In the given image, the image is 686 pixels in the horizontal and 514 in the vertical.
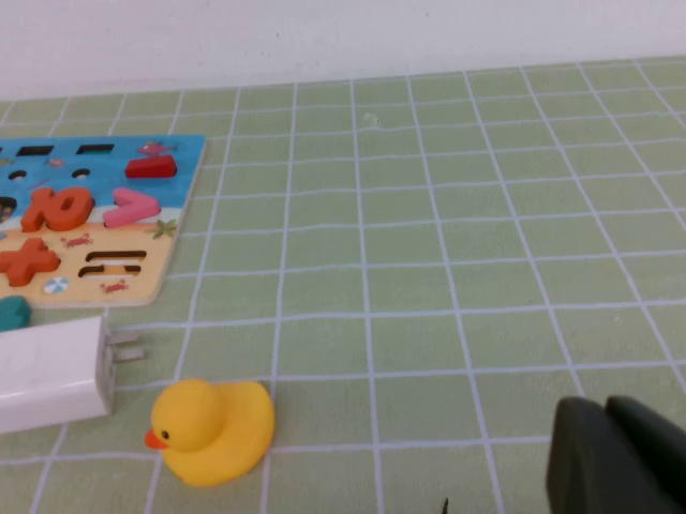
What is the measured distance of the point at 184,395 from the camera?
0.246 meters

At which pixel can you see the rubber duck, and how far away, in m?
(212, 432), 0.243 m

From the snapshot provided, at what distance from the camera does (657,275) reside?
324 mm

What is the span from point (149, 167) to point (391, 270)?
0.166 m

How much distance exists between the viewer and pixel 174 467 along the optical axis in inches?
9.80

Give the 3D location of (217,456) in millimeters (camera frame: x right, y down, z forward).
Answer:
(-44, 72, 244)

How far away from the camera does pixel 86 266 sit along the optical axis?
13.49 inches

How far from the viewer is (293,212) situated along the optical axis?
373 millimetres

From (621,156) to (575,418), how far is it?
33.6cm

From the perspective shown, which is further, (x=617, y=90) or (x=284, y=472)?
(x=617, y=90)

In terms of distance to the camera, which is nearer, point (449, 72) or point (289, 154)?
point (289, 154)

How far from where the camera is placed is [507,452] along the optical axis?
257 millimetres

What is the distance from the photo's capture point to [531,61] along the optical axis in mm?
478

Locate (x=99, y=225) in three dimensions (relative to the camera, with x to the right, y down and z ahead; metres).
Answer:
(-0.132, -0.022, 0.366)

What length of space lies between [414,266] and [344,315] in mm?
49

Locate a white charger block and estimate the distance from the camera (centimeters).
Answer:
[53, 373], 26.6 centimeters

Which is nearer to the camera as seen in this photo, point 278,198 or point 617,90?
point 278,198

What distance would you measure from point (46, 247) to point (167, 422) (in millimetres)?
161

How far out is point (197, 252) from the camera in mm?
352
